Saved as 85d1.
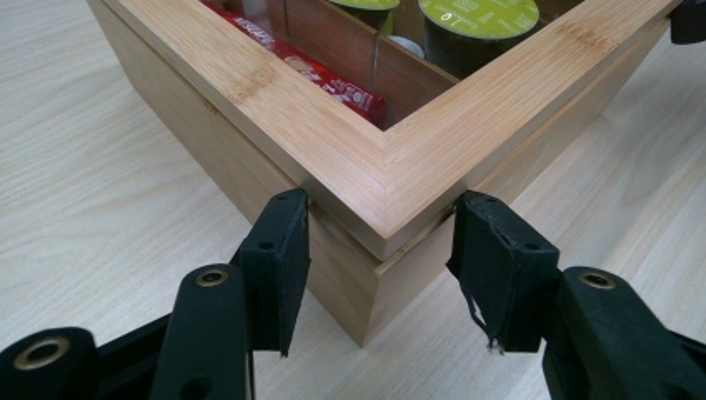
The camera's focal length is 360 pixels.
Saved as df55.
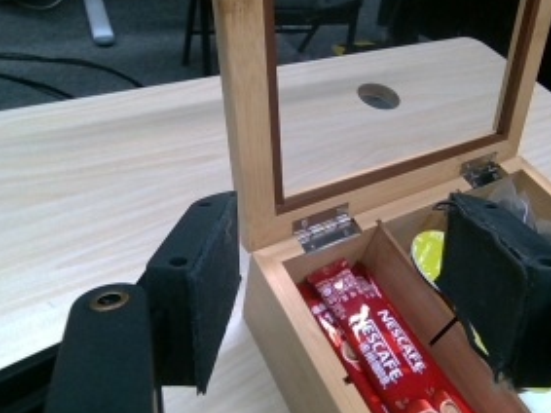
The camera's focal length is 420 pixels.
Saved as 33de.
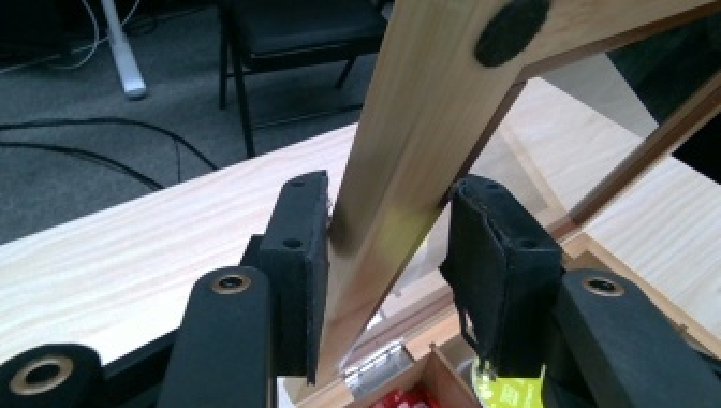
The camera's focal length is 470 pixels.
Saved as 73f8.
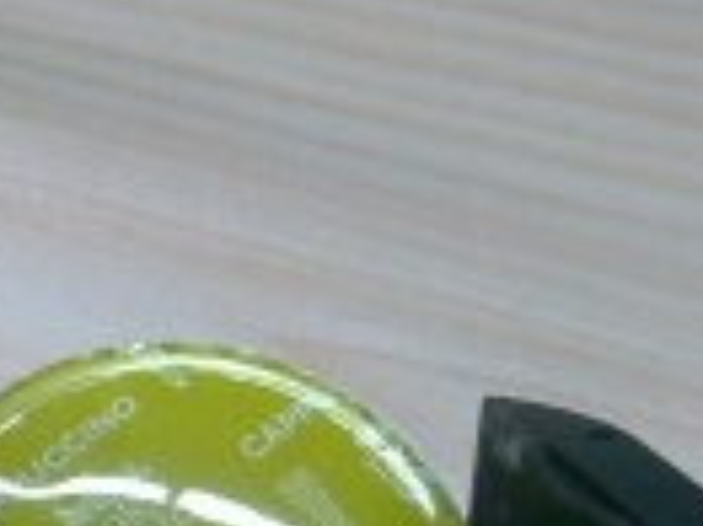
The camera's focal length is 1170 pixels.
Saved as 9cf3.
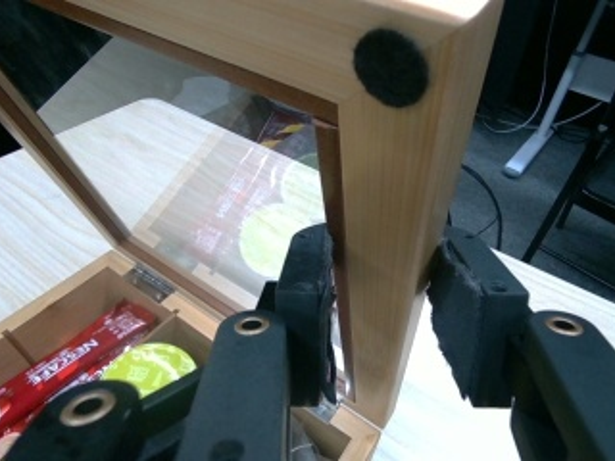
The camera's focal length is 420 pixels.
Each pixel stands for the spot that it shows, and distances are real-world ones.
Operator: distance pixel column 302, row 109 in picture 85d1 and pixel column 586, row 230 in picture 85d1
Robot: approximately 171 mm
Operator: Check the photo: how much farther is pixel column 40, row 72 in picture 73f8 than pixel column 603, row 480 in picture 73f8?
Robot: approximately 117 mm
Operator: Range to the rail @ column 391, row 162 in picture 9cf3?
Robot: approximately 67 mm
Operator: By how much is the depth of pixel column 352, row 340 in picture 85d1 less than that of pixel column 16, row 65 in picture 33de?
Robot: 1473 mm
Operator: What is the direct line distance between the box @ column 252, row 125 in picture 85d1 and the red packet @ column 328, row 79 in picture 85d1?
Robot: approximately 98 mm
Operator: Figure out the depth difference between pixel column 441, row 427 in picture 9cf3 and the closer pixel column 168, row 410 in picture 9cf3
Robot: approximately 234 mm
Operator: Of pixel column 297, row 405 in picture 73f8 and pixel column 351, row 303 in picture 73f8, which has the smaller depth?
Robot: pixel column 297, row 405 in picture 73f8
